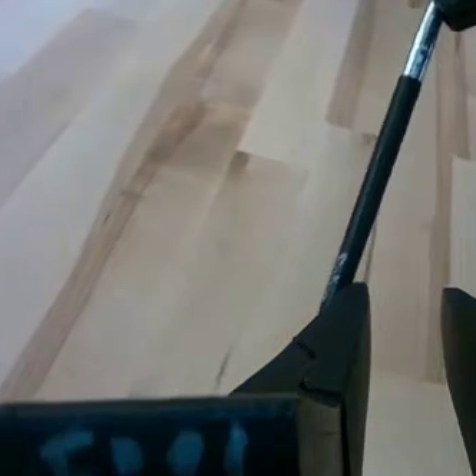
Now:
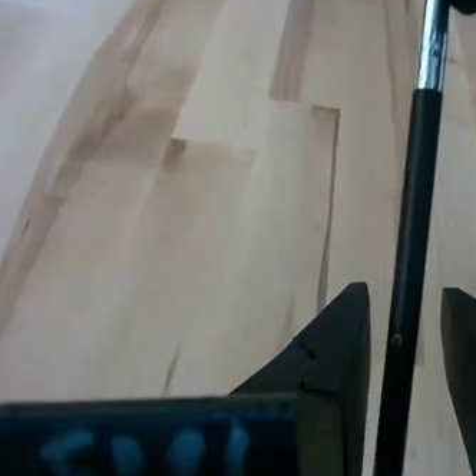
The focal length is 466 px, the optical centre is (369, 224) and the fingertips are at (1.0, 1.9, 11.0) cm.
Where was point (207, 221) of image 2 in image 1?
[263, 231]
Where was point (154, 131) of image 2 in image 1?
[221, 142]
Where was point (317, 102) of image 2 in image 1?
[368, 131]
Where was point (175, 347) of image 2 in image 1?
[226, 349]
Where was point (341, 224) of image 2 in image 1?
[382, 249]
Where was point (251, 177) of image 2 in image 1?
[304, 194]
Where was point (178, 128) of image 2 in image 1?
[243, 142]
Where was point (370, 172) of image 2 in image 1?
[412, 203]
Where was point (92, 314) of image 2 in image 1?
[157, 308]
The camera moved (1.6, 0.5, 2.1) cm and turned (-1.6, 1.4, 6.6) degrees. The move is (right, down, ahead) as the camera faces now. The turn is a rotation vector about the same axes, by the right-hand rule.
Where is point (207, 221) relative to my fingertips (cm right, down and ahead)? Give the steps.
In image 1: (263, 231)
Lens distortion: small
Corrected for the turn = (263, 231) rotated by (1.6, -1.4, -6.6) degrees = (252, 231)
Disparity in x = 252 - 207 = 45 px
Pixels from centre = 252 - 369 = -117 px
Depth = (focal length * move right - pixels from centre * move ahead) / disparity = (466 * 1.6 - (-117) * 2.1) / 45 = (745.6 - (-245.7)) / 45 = 991.3 / 45 = 22.0 cm
Right of the camera = (x - centre x) * depth / focal length = (207 - 369) * 22.0 / 466 = -7.6 cm
Down from the camera = (y - centre y) * depth / focal length = (221 - 224) * 22.0 / 466 = -0.1 cm
From the fingertips = (right, down, depth) - fingertips = (-7.6, -0.1, 22.0) - (1.0, 1.9, 11.0) = (-8.6, -2.0, 11.0) cm
Between the fingers? no
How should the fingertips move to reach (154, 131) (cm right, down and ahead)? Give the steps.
In image 1: (221, 142)
Lens distortion: small
Corrected for the turn = (221, 142) rotated by (1.6, -1.4, -6.6) degrees = (198, 146)
Disparity in x = 198 - 154 = 44 px
Pixels from centre = 198 - 369 = -171 px
Depth = (focal length * move right - pixels from centre * move ahead) / disparity = (466 * 1.6 - (-171) * 2.1) / 44 = (745.6 - (-359.1)) / 44 = 1104.7 / 44 = 25.1 cm
Right of the camera: about -11.7 cm
Down from the camera: about -5.1 cm
From the fingertips = (right, down, depth) - fingertips = (-11.7, -5.1, 25.1) - (1.0, 1.9, 11.0) = (-12.7, -7.0, 14.1) cm
Between the fingers? no
